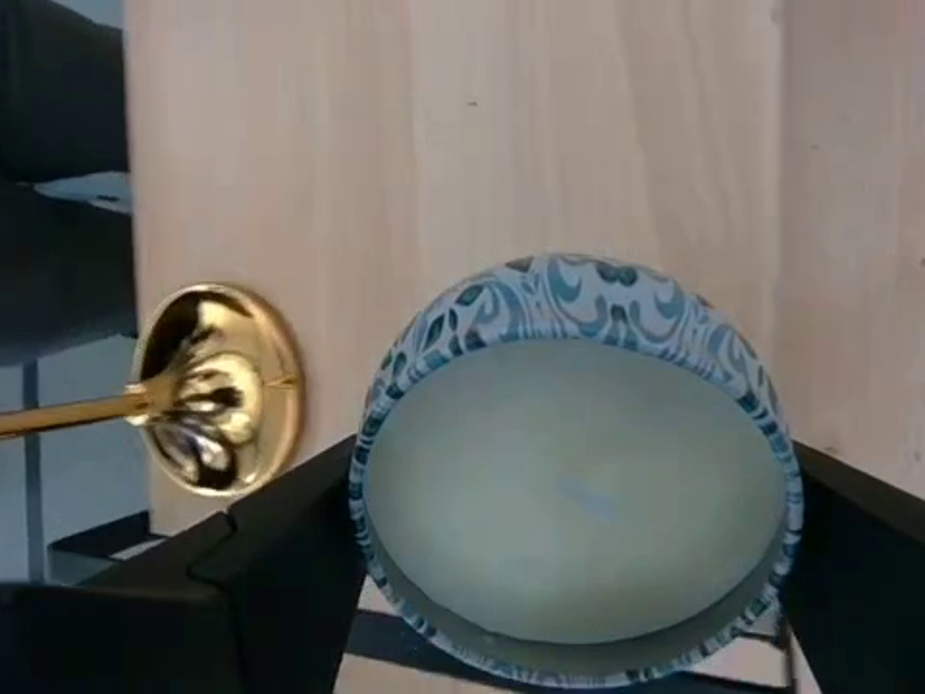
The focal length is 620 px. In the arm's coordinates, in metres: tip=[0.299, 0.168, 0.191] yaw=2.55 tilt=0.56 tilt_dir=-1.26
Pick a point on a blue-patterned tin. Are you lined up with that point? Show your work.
Blue-patterned tin: pixel (575, 473)
Where the gripper would land: (557, 454)
Error right in the picture ≈ 0.011 m
Error up in the picture ≈ 0.003 m
Picture right, in the arm's axes = (cos(yaw), sin(yaw)) = (cos(2.55), sin(2.55)) = (-0.830, 0.558)
Picture up, in the arm's axes = (-sin(yaw), cos(yaw)) = (-0.558, -0.830)
Move = error right · picture right + error up · picture up = 0.011 · (-0.830, 0.558) + 0.003 · (-0.558, -0.830) = (-0.011, 0.004) m
Goal = tip + move = (0.299, 0.168) + (-0.011, 0.004) = (0.288, 0.172) m
Length of the move = √((-0.011)² + 0.004²) = 0.012 m
Lined up (within 0.02 m)? 0.012 < 0.02, so yes
